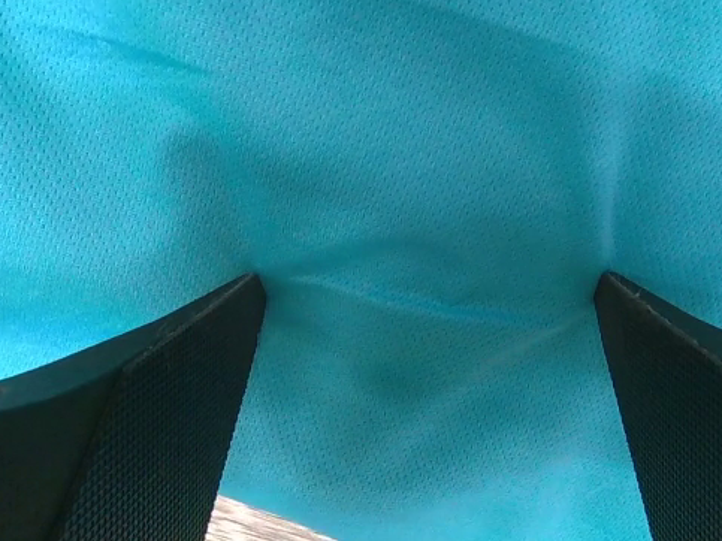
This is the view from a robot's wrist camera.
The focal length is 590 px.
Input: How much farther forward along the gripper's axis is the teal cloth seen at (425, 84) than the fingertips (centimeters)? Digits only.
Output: 1.7
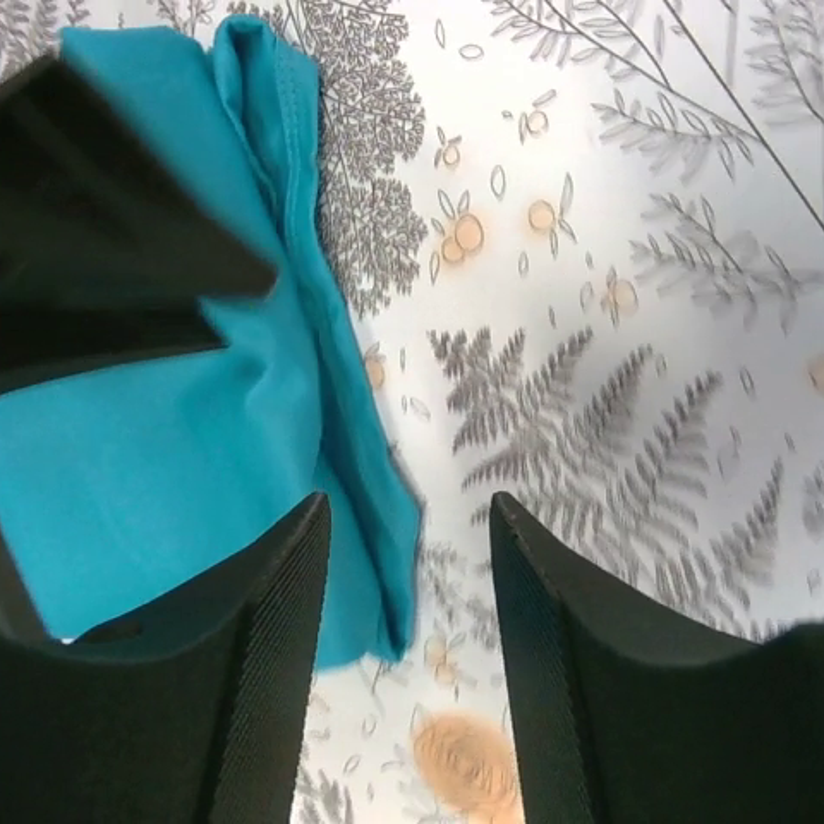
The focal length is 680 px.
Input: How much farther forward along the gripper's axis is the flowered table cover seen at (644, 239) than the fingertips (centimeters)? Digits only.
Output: 7.7
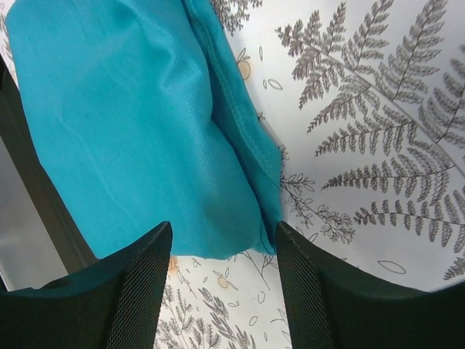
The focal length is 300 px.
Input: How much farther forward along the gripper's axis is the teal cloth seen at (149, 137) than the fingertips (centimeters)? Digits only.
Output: 6.8
